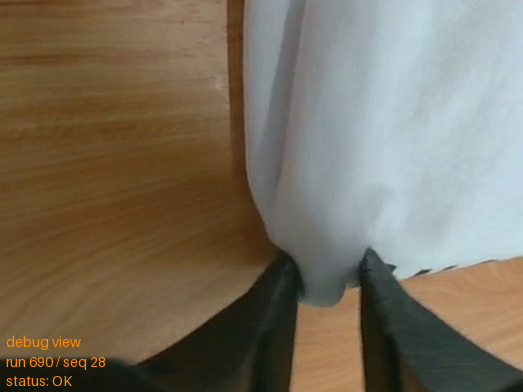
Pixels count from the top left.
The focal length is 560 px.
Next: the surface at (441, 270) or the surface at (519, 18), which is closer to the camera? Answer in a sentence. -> The surface at (519, 18) is the nearer one.
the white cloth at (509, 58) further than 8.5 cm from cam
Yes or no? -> Yes.
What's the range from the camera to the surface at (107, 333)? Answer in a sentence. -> That's 13.8 cm.
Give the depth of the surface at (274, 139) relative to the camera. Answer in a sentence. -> Its depth is about 13.1 cm.
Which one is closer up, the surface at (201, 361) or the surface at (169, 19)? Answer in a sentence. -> The surface at (201, 361) is nearer.
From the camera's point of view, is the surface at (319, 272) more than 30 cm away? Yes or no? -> No.
